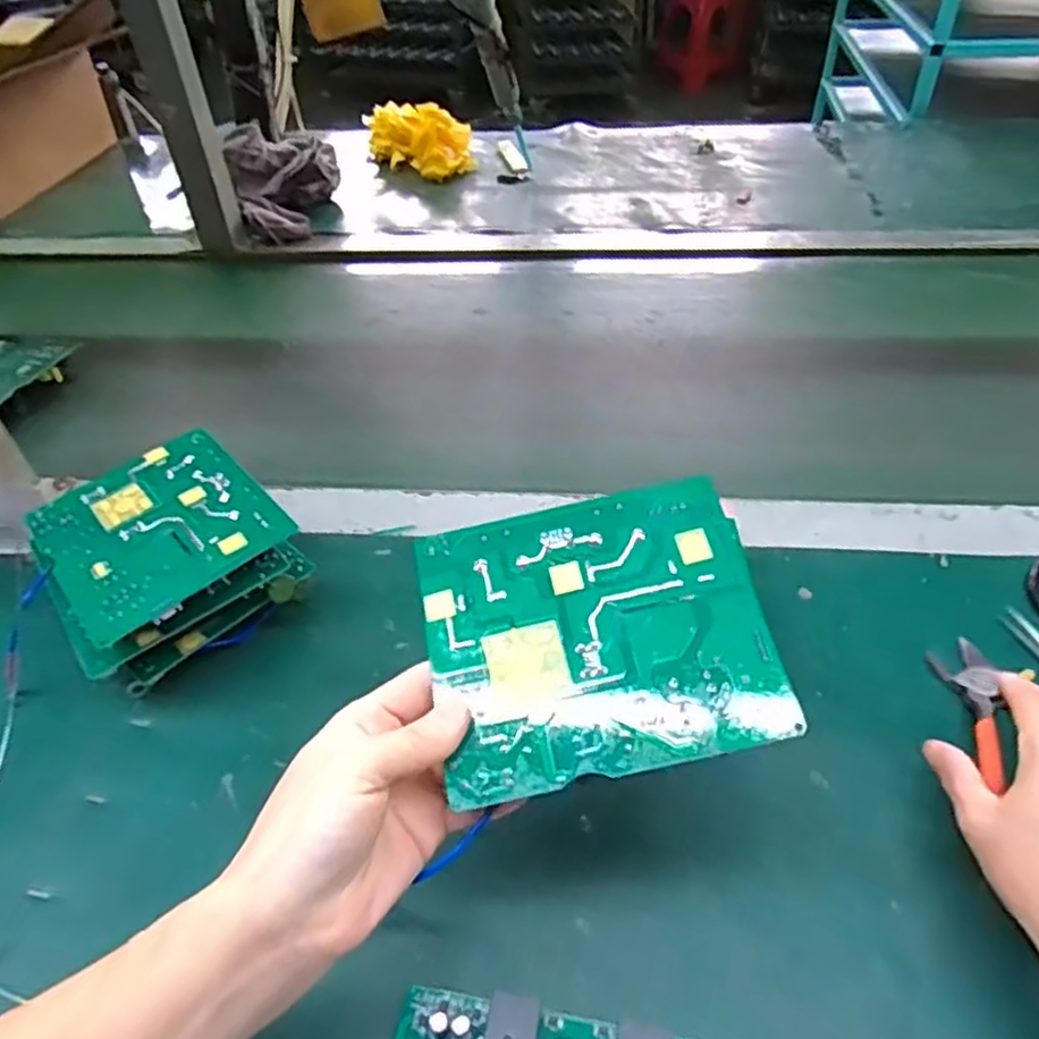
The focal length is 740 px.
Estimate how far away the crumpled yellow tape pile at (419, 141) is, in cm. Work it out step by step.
Opposite edges: (368, 141), (472, 141)
Physical span ~ 14.8 cm
Span in the image = 472 - 368 = 104 px
Distance from the camera = focal length * physical span / span in the image = 740 * 14.8 / 104 = 105.3 cm
